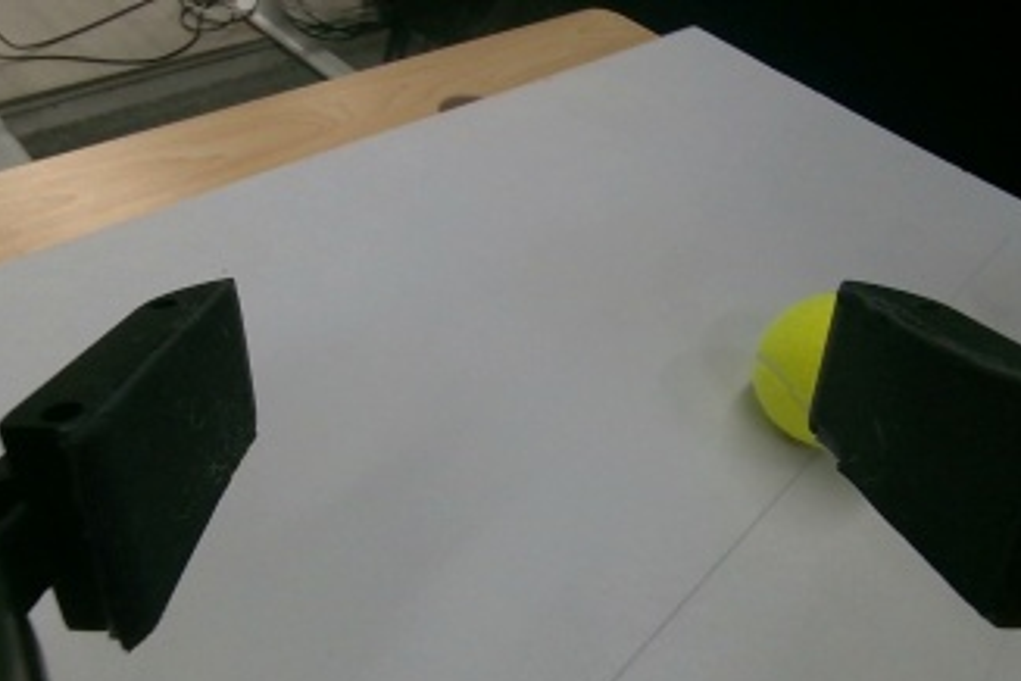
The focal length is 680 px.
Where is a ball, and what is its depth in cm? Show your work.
Location: (794, 367)
Opposite edges: (783, 429), (796, 305)
Apparent size = sqrt((796 - 783)^2 + (429 - 305)^2) = 125 px
Real size ≈ 5.2 cm
Depth = focal length * real size / apparent size = 680 * 5.2 / 125 = 28.3 cm
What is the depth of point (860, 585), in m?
0.26
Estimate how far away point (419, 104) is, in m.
0.49
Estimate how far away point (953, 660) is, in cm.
24.6
